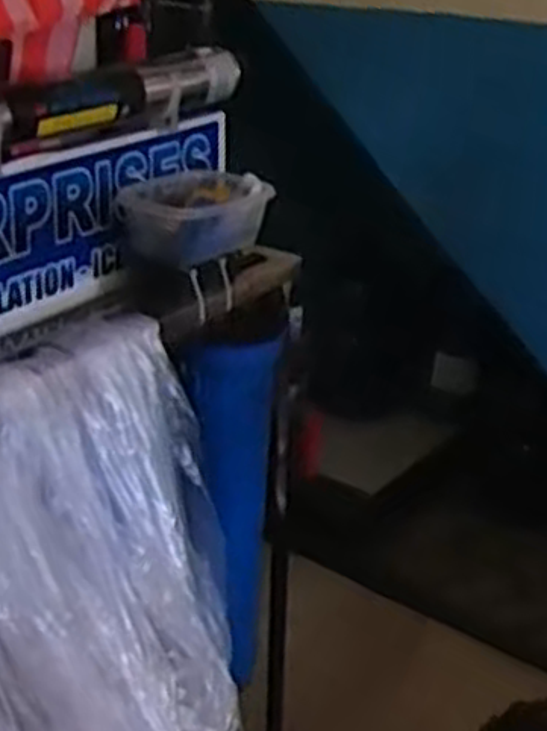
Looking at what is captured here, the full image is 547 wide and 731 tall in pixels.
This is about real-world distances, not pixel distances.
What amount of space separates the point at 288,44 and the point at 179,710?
4.882ft

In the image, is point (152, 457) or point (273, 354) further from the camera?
point (273, 354)

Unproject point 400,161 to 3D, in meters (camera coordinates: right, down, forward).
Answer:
(0.251, -0.405, 2.035)

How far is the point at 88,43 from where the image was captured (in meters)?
1.076

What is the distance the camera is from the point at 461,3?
1.886 metres

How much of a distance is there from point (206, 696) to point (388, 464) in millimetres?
1519

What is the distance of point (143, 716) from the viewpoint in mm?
800

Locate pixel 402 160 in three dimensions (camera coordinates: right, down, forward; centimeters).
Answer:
(25.4, -40.7, 203.4)

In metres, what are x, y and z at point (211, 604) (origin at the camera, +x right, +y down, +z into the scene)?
(-0.061, 0.231, 1.004)

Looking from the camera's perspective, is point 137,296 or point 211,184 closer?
point 137,296

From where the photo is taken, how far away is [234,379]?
1.168 metres

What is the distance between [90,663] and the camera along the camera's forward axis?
80.1 centimetres

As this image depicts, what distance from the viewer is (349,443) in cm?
243.6

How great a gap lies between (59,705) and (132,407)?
0.891 feet

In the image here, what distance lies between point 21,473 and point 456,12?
4.551ft

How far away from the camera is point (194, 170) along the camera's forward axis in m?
1.157

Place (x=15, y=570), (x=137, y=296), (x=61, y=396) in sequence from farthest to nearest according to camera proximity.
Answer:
(x=137, y=296)
(x=61, y=396)
(x=15, y=570)

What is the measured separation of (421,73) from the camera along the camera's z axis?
1975mm

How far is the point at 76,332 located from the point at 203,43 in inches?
15.51

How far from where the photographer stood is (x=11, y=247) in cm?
96.9

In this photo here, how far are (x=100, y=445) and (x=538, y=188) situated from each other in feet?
4.061

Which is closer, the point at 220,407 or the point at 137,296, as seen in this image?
the point at 137,296

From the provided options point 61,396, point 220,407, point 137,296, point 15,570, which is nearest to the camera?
point 15,570
